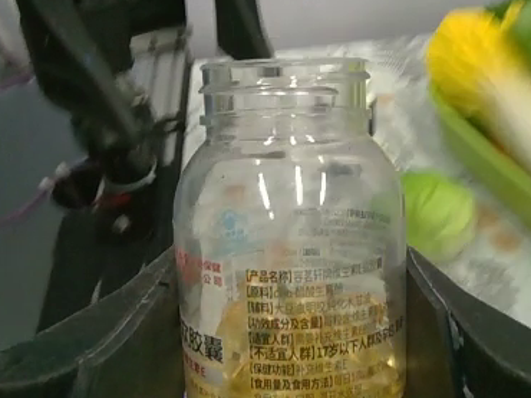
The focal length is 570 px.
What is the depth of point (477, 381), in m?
0.079
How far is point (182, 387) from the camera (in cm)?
12.4
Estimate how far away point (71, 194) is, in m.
0.683
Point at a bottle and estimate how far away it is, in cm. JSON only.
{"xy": [292, 213], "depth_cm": 10.7}
